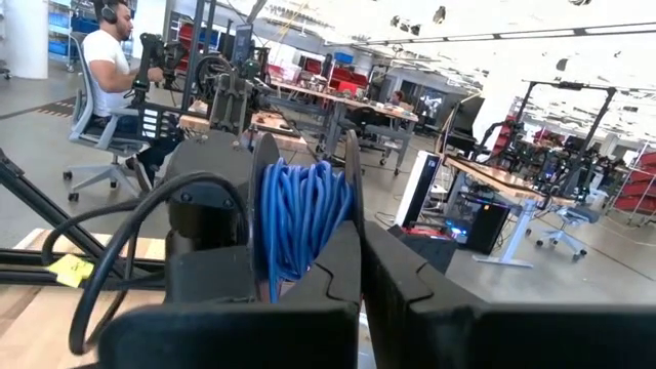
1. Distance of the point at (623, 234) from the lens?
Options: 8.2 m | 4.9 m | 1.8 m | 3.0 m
4.9 m
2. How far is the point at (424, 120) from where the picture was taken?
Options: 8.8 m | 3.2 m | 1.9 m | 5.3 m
5.3 m
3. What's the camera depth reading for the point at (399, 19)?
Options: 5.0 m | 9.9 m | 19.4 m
5.0 m
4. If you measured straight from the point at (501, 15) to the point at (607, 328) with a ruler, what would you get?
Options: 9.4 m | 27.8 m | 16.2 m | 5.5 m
5.5 m
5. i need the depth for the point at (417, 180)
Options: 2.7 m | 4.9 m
2.7 m
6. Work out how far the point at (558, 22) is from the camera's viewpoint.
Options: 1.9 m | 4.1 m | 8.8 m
4.1 m
